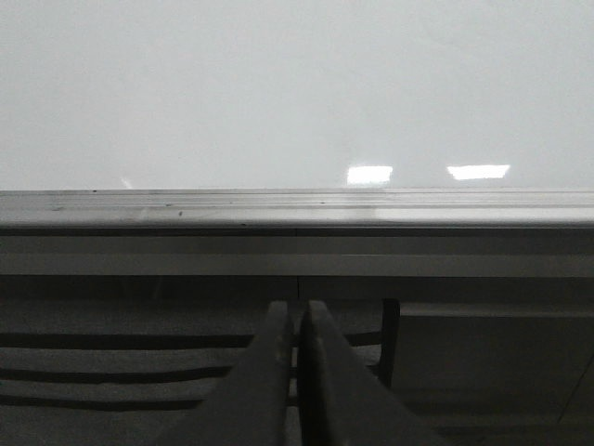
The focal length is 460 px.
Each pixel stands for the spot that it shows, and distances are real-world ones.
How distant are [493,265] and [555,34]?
128 mm

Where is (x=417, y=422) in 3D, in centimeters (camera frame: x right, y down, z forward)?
(1.7, 3.1, 6.7)

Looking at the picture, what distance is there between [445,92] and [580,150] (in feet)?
0.249

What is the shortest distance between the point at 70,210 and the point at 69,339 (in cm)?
16.0

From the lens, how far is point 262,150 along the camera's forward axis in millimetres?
255

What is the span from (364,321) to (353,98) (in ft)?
0.566

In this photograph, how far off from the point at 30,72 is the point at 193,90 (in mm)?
94

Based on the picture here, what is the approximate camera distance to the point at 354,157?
0.251 metres

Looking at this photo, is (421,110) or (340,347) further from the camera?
(421,110)

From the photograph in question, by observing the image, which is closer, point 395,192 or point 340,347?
point 340,347

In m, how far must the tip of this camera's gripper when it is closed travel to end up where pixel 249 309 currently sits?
0.230

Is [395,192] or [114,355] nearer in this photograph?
[395,192]

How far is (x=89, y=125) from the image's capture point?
26.1 centimetres

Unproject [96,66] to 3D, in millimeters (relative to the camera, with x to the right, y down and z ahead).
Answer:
(-113, -78, 259)

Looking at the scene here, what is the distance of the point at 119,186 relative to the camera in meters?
0.261

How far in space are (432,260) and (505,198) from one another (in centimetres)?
5.3

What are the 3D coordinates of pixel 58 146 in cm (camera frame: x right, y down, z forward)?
(-13.6, -3.3, 26.3)

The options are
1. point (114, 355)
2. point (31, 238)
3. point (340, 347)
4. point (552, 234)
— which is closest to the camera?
point (340, 347)

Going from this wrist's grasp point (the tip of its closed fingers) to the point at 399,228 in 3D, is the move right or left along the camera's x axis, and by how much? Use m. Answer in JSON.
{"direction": "right", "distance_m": 0.055}

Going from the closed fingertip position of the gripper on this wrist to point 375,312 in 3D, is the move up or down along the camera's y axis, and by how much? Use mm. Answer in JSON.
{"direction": "down", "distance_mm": 46}

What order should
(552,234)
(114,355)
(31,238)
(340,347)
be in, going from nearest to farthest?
(340,347) → (552,234) → (31,238) → (114,355)

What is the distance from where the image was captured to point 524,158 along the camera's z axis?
0.800 feet

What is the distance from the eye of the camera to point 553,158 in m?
0.243

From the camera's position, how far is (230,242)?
263 mm

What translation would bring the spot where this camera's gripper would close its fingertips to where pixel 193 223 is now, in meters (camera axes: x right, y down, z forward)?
(-0.057, -0.023, 0.135)

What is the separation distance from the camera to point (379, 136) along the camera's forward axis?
0.250m

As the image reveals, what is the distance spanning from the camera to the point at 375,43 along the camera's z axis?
248mm
